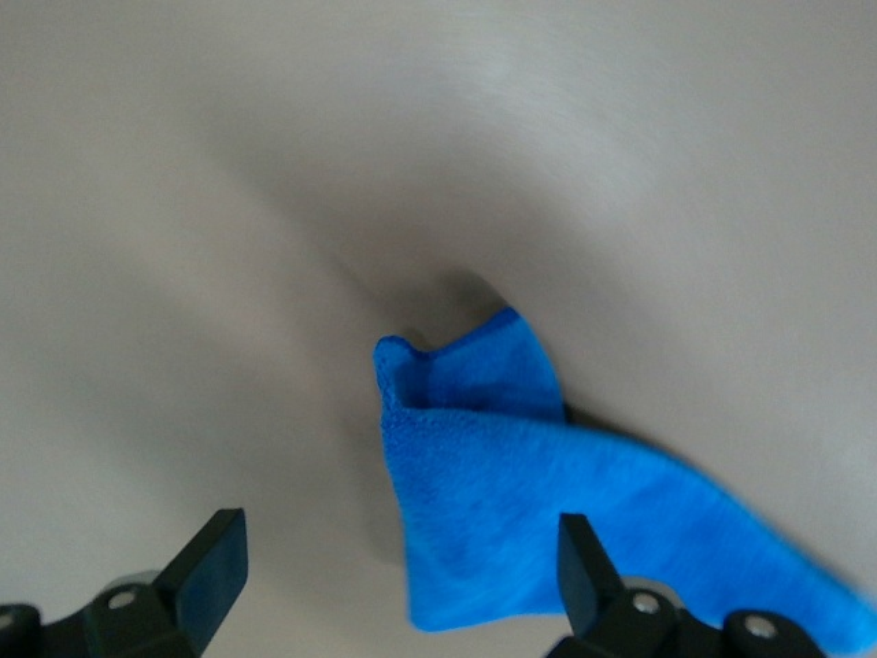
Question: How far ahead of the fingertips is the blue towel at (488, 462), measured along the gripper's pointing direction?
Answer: Estimated 5.1 cm.

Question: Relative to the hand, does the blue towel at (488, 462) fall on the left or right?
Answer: The answer is right.

